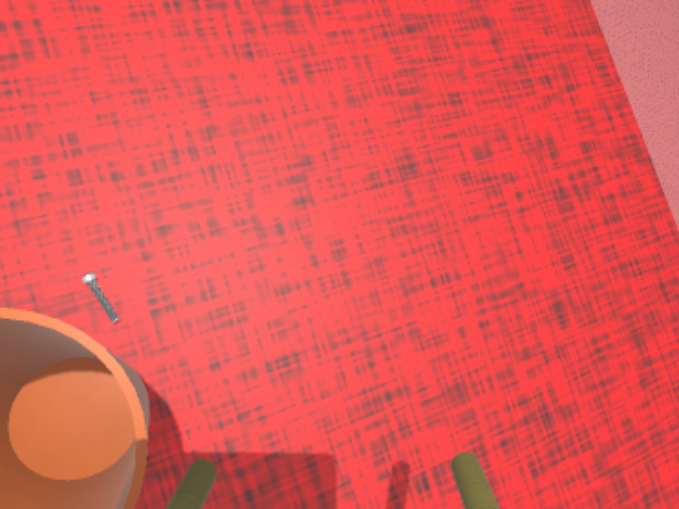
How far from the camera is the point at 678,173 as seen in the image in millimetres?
1425

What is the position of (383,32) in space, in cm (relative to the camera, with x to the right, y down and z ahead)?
(2.9, -14.3, 30.6)

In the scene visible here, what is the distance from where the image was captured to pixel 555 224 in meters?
0.31

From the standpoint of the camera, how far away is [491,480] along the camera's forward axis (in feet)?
0.88

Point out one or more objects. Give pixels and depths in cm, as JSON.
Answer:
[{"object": "cup", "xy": [6, 462], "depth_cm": 20.5}, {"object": "bolt", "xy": [101, 295], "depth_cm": 23.4}]

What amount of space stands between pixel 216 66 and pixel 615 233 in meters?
0.28

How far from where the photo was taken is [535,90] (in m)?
0.33

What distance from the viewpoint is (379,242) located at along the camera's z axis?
27.8 centimetres

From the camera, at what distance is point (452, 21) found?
32.1 cm

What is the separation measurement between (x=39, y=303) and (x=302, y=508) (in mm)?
166

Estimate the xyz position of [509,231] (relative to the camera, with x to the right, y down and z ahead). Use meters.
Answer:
(0.111, -0.015, 0.301)

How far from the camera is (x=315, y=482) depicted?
0.24m

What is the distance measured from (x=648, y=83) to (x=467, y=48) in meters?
1.51

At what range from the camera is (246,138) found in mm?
271
